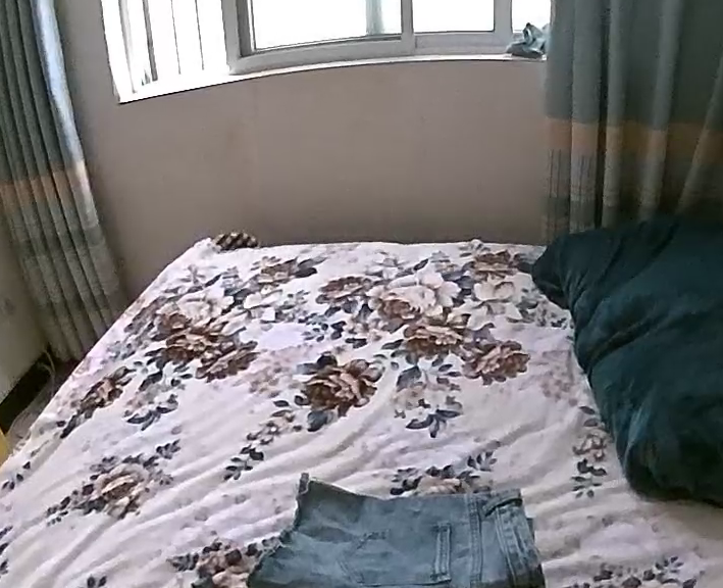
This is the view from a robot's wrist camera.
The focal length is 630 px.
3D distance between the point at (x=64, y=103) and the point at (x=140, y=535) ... 1.69 m.
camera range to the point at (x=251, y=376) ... 1.35 m.
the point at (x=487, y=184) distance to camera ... 1.92 m.
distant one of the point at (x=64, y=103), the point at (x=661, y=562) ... The point at (x=64, y=103).
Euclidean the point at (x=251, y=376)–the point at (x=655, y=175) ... 1.22 m.
